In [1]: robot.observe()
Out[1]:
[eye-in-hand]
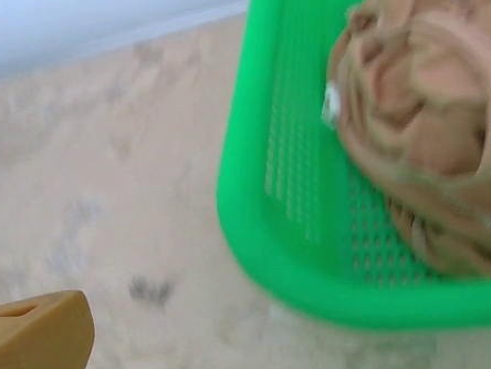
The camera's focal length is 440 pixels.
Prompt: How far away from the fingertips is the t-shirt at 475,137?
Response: around 16 centimetres

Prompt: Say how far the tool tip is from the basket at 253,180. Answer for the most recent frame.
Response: around 10 centimetres

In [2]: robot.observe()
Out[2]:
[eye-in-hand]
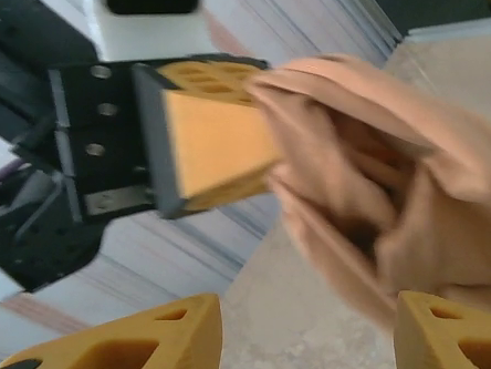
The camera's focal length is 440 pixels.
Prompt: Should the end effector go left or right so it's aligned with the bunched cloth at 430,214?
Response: right

